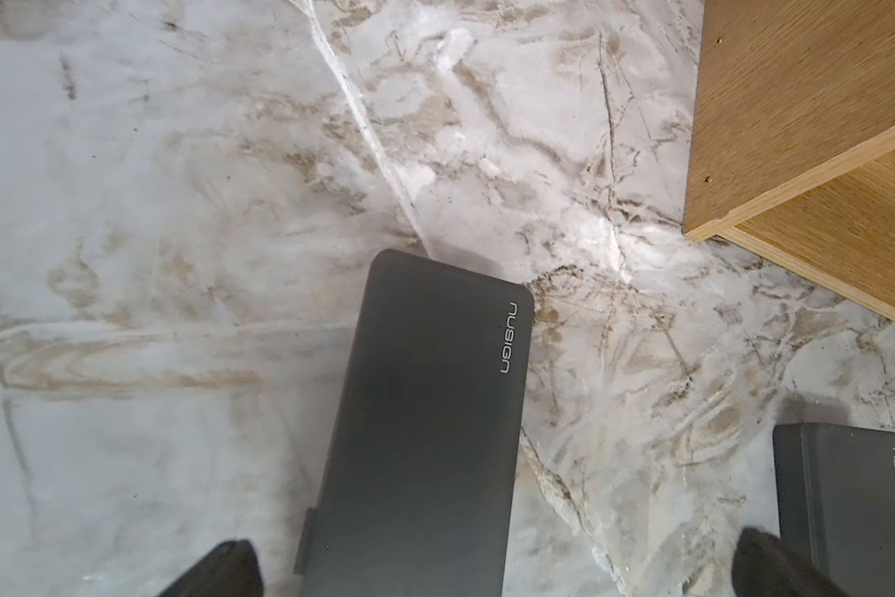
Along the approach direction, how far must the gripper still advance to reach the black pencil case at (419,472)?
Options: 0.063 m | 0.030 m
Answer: 0.063 m
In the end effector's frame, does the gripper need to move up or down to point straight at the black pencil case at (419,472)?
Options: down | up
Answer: down
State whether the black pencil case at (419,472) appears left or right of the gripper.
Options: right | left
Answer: left
